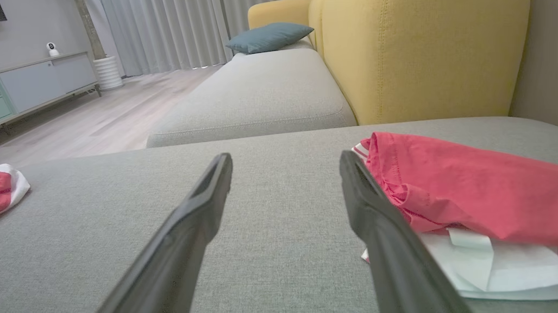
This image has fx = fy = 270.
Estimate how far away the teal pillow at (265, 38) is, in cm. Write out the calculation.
Actual size ≈ 52.5 cm
Edge pixels: (232, 49), (307, 26)
Apparent size = √((307 - 232)² + (49 - 26)²) = 78 px
Distance = focal length × actual size / apparent size = 270 × 52.5 / 78 = 181.7 cm
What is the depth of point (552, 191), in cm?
21.6
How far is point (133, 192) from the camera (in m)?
0.354
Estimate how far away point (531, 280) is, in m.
0.177
